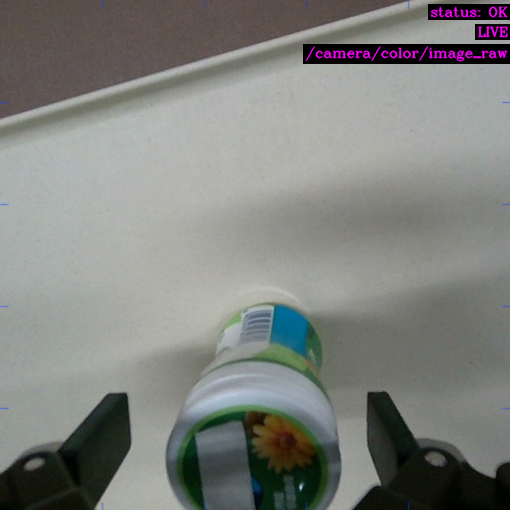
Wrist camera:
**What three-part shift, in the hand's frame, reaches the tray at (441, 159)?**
That's 8.3 cm to the right, 9.2 cm up and 4.0 cm forward.

